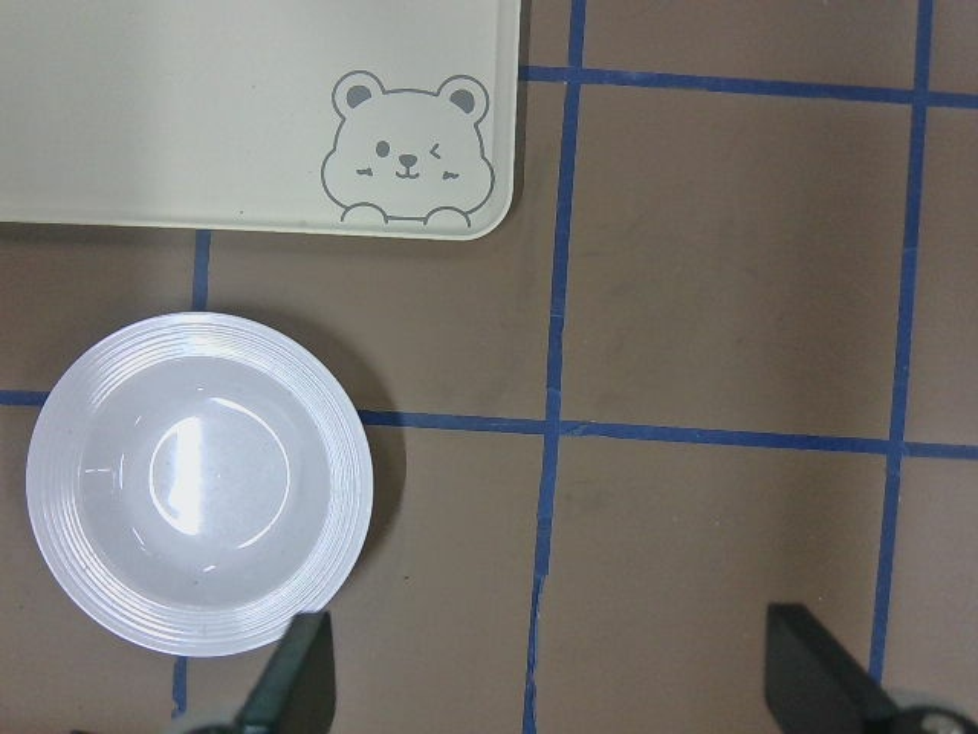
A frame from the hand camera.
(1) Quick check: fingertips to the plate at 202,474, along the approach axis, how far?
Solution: 31.5 centimetres.
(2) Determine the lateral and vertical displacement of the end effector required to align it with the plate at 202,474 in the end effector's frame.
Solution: It's 20.8 centimetres left and 5.0 centimetres down in the gripper's frame.
